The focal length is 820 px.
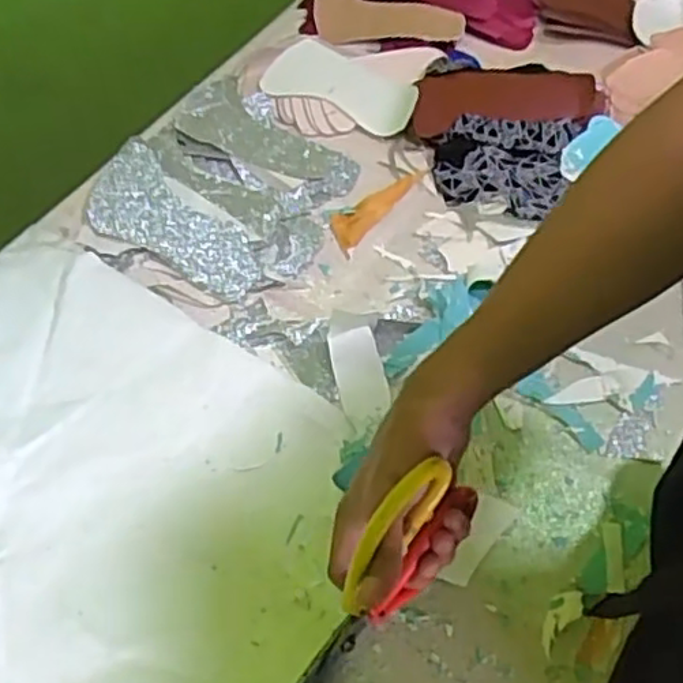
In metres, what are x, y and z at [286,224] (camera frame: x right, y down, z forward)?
(-0.049, -0.105, 0.738)

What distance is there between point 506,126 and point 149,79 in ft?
2.845

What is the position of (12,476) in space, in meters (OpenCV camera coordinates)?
(-0.244, 0.100, 0.608)

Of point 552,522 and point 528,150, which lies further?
point 528,150

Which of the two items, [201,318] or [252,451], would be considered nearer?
[252,451]

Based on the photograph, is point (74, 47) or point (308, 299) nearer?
point (308, 299)

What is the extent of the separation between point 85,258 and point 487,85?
430 mm

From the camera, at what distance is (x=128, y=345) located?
0.672 meters

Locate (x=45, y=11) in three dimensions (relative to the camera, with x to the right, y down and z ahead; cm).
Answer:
(-45.5, -50.7, 126.4)

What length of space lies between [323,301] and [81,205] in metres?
0.240

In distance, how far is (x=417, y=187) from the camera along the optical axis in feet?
2.589

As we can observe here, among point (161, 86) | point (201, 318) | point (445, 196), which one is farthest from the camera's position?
point (161, 86)

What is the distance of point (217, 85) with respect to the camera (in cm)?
83.0

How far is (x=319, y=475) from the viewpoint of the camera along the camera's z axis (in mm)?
614

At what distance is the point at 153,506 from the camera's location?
23.84 inches

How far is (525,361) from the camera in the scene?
0.482 metres

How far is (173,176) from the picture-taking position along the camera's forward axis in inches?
29.12

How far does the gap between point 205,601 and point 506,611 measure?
21.3cm

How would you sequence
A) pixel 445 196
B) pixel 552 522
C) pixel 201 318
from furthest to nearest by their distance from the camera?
pixel 445 196, pixel 201 318, pixel 552 522

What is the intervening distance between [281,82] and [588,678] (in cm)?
60.5

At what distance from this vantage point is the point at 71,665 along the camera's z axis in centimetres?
53.3

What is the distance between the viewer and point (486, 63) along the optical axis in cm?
90.1

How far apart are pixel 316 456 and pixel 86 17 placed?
3.233 ft
